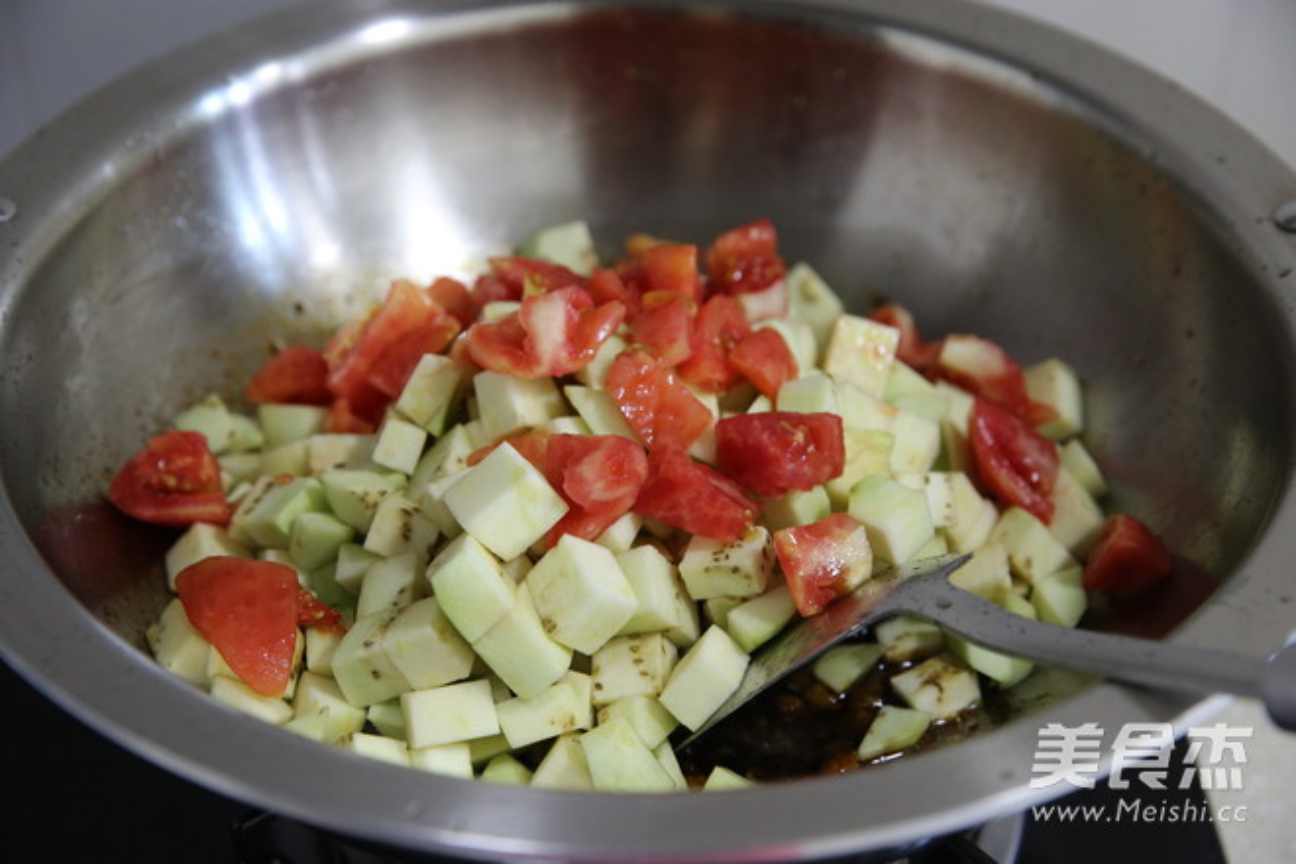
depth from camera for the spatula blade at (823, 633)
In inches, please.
18.0

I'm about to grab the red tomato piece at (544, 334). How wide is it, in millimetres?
20

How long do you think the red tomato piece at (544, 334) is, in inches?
1.5

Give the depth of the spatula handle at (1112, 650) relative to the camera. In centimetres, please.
39.8

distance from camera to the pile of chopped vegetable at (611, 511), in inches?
18.4

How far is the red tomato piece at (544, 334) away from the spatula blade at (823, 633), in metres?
0.099

